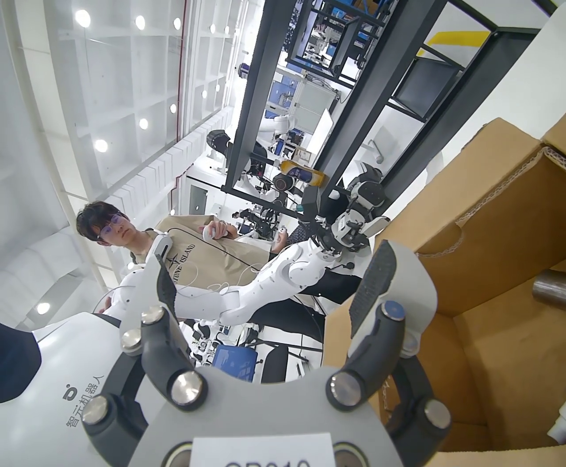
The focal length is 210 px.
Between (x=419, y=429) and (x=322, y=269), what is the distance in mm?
456

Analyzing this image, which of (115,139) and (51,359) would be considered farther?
(115,139)

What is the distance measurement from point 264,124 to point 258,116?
891 millimetres

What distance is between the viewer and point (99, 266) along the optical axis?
3990 mm

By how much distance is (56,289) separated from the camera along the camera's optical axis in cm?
369.5

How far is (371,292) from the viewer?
85 millimetres

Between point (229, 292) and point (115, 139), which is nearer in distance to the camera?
point (229, 292)

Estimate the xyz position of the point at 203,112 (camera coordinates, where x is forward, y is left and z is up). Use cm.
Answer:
(517.3, 188.7, 307.6)

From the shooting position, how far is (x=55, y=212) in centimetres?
338.6

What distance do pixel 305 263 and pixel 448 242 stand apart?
0.30 m

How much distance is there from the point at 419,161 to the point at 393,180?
0.14 m

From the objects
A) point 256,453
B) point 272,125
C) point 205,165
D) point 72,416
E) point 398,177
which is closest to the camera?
point 256,453

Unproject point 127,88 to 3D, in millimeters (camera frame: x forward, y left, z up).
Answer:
(3470, 2633, 2576)

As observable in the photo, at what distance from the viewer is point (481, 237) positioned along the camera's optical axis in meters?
0.23

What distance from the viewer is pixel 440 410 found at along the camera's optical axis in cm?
6.3

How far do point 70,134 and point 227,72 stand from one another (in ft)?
12.27

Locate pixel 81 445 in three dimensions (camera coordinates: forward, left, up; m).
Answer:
(0.272, 0.282, -0.298)

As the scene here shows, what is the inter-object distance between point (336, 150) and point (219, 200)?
4.70 metres

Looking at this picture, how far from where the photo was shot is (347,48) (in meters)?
1.25

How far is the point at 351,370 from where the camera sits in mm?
59

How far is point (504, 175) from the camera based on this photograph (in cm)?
17.5

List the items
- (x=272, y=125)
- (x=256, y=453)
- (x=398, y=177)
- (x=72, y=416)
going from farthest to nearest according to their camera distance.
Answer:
1. (x=272, y=125)
2. (x=398, y=177)
3. (x=72, y=416)
4. (x=256, y=453)

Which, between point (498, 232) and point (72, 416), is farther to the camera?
point (72, 416)
